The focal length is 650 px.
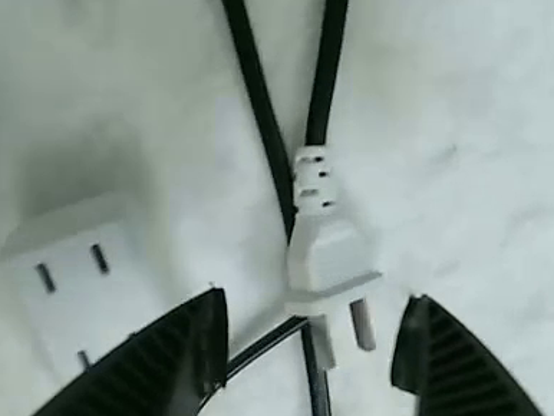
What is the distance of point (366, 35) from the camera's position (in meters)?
0.165

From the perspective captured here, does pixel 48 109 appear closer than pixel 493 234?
Yes

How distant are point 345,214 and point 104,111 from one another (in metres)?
0.067

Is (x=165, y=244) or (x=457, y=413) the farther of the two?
(x=165, y=244)

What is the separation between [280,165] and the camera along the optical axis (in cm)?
16.7

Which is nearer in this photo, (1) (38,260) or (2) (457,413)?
(2) (457,413)

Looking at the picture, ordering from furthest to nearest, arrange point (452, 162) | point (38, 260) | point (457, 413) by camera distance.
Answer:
point (452, 162)
point (38, 260)
point (457, 413)

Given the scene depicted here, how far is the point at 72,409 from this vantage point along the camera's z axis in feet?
0.316

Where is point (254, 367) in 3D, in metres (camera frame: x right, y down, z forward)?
(-0.006, 0.045, 0.179)

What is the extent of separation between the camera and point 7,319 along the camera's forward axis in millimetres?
167

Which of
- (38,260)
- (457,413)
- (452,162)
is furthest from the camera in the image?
(452,162)

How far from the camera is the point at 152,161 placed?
6.46 inches

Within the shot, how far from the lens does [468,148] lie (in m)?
0.175

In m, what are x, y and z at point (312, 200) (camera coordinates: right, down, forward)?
(0.009, -0.002, 0.171)

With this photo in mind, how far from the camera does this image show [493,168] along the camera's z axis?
17.7 centimetres

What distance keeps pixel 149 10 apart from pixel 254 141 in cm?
4.0

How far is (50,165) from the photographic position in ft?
0.527

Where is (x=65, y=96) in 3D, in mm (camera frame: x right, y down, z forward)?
(-51, -27, 158)

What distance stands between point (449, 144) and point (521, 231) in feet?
0.110

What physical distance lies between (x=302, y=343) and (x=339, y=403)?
0.074 feet

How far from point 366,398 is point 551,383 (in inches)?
2.25

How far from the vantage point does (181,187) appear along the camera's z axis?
0.545ft

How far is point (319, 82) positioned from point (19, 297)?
3.54 inches
